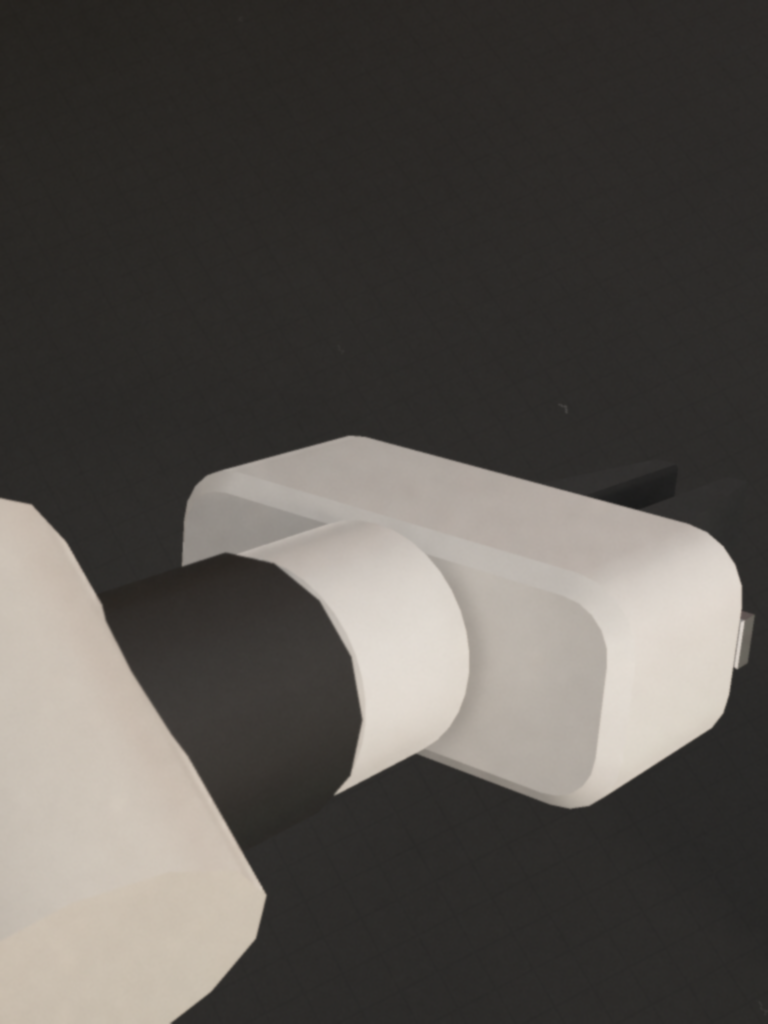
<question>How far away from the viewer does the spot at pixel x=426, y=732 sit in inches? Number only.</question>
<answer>14.1</answer>
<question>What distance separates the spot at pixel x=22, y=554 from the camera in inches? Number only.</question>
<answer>11.5</answer>
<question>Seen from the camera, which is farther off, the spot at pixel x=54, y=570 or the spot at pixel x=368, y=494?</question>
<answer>spot at pixel x=368, y=494</answer>
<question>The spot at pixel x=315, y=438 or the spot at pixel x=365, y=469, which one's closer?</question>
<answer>spot at pixel x=365, y=469</answer>
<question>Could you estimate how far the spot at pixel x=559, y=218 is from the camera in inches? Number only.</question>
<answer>27.5</answer>
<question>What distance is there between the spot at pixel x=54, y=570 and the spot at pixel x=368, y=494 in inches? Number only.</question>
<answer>4.2</answer>
